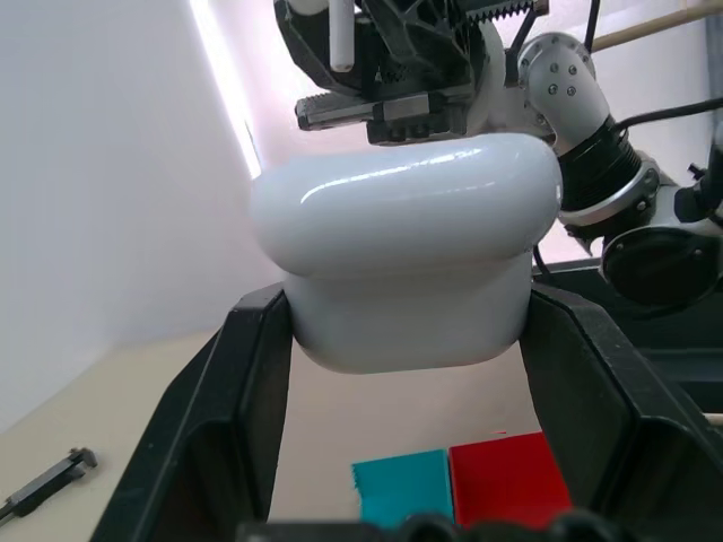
Of the spot at pixel <616, 166> and the spot at pixel <177, 59>, the one nearer the lens is the spot at pixel <616, 166>.
In this image, the depth of the spot at pixel <224, 99> is roughly 89.0 cm.
The depth of the spot at pixel <616, 156> is 27.0 cm.
Taking depth into account, the spot at pixel <616, 156> and the spot at pixel <502, 339> are 23.7 cm apart.
Measured from the camera, the spot at pixel <624, 358> is 6.6 cm away.
In camera coordinates, the spot at pixel <502, 339> has a depth of 9.0 cm.
The distance between the lens and the spot at pixel <421, 483> is 30.4 cm.
